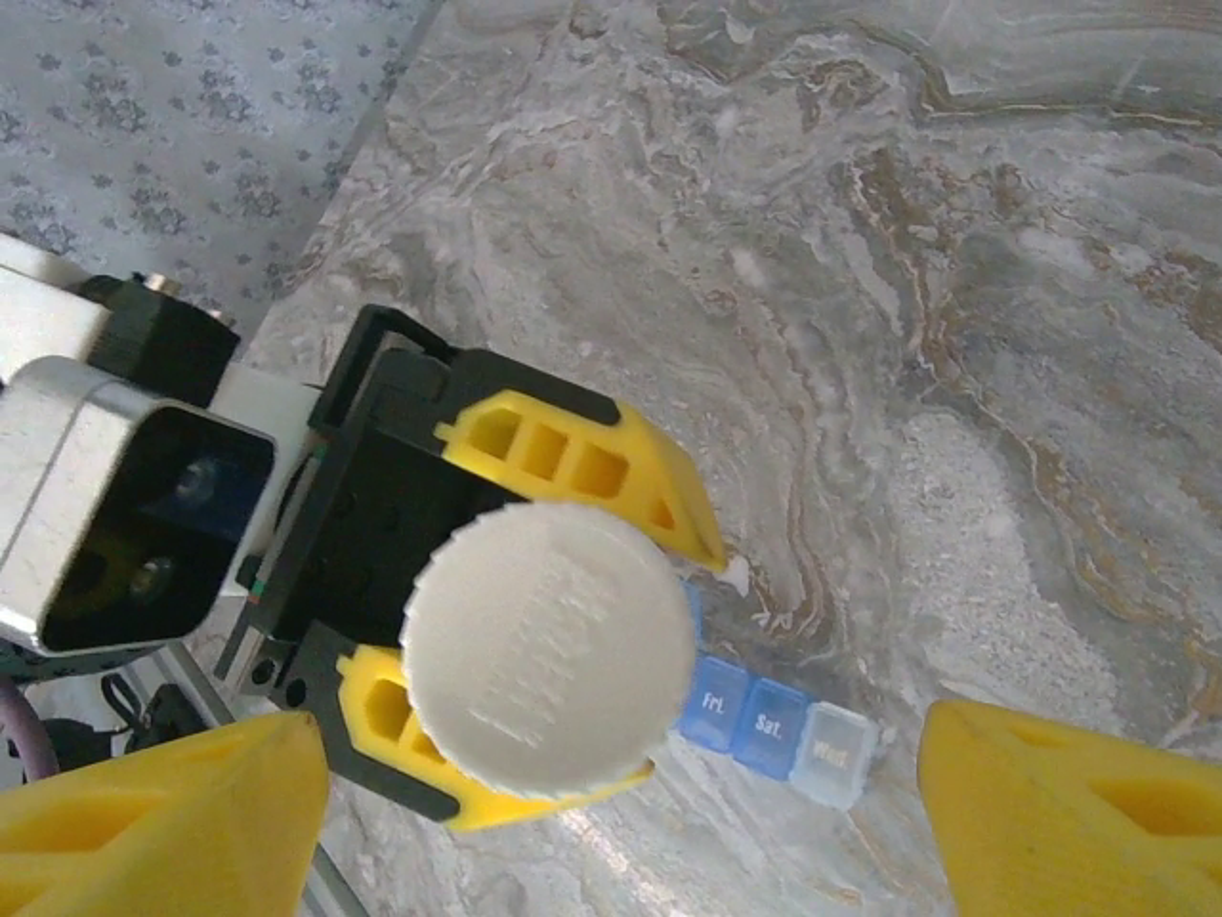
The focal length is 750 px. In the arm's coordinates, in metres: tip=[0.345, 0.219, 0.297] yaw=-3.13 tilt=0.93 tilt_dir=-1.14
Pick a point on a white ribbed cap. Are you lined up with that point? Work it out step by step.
White ribbed cap: pixel (548, 635)
Going straight down, the gripper lands at: (644, 742)
Offset right in the image ~ -0.011 m
Offset up in the image ~ 0.014 m
Image right, in the arm's axes = (cos(yaw), sin(yaw)) = (cos(-3.13), sin(-3.13)) = (-1.000, -0.012)
Image up, in the arm's axes = (-sin(yaw), cos(yaw)) = (0.012, -1.000)
Move = offset right * image right + offset up * image up = -0.011 * (-1.000, -0.012) + 0.014 * (0.012, -1.000) = (0.011, -0.014) m
Goal = tip + move = (0.345, 0.219) + (0.011, -0.014) = (0.356, 0.205) m
Distance to move = sqrt(0.011**2 + (-0.014)**2) = 0.018 m
Lined up (within 0.02 m)? 0.018 < 0.02, so yes
